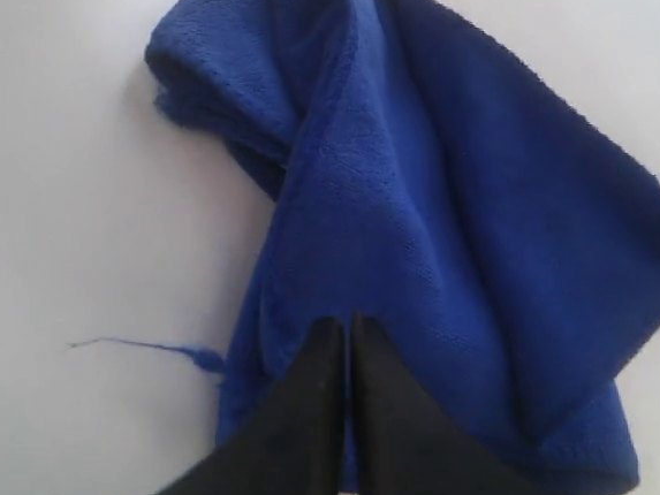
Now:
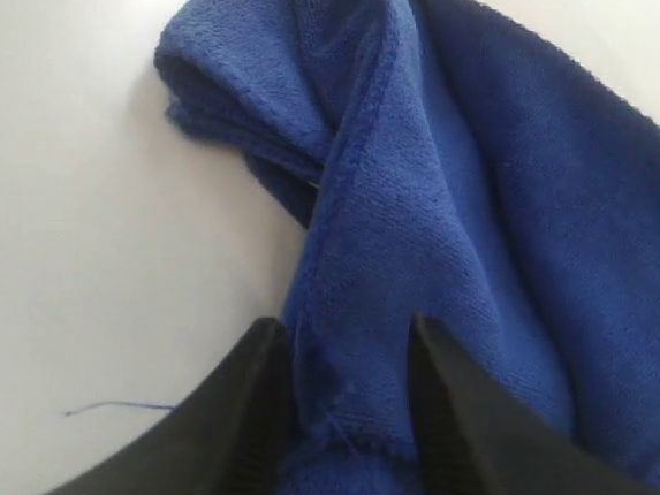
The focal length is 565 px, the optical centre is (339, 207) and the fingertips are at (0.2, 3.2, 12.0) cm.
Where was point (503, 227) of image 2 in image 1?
[456, 206]
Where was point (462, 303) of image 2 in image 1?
[408, 271]
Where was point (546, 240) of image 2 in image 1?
[490, 216]
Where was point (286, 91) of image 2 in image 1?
[261, 84]
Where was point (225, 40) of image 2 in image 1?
[208, 39]
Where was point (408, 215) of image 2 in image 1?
[360, 195]
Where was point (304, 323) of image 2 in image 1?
[268, 283]
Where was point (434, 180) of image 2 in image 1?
[386, 164]
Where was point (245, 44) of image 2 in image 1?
[227, 41]
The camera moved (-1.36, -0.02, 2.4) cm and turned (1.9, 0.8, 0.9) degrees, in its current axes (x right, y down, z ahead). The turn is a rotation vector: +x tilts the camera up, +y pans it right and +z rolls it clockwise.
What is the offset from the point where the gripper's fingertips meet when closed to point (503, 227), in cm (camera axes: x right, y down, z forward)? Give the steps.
Match in image 1: (456, 206)
Lens distortion: small
Corrected for the turn = (456, 206) rotated by (-1.9, -0.8, -0.9) degrees = (448, 223)
Shift in x = 448 - 503 = -55 px
Pixels from centre = 448 - 339 = 109 px
Depth = (focal length * move right - pixels from centre * move ahead) / shift = (565 * (-1.36) - 109 * 2.4) / (-55) = (-768.4 - 261.6) / (-55) = -1030 / (-55) = 18.7 cm
Right of the camera = (x - centre x) * depth / focal length = (503 - 339) * 18.7 / 565 = 5.4 cm
Down from the camera = (y - centre y) * depth / focal length = (227 - 207) * 18.7 / 565 = 0.7 cm
From the fingertips = (right, down, depth) - fingertips = (5.4, 0.7, 18.7) - (0.2, 3.2, 12.0) = (5.2, -2.5, 6.7) cm
Between the fingers? no
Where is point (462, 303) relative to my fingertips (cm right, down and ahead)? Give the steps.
Match in image 1: (408, 271)
Lens distortion: small
Corrected for the turn = (408, 271) rotated by (-1.9, -0.8, -0.9) degrees = (401, 289)
Shift in x = 401 - 462 = -61 px
Pixels from centre = 401 - 339 = 62 px
Depth = (focal length * move right - pixels from centre * move ahead) / shift = (565 * (-1.36) - 62 * 2.4) / (-61) = (-768.4 - 148.8) / (-61) = -917.2 / (-61) = 15.0 cm
Right of the camera = (x - centre x) * depth / focal length = (462 - 339) * 15.0 / 565 = 3.3 cm
Down from the camera = (y - centre y) * depth / focal length = (303 - 207) * 15.0 / 565 = 2.5 cm
From the fingertips = (right, down, depth) - fingertips = (3.3, 2.5, 15.0) - (0.2, 3.2, 12.0) = (3.1, -0.7, 3.0) cm
Between the fingers? no
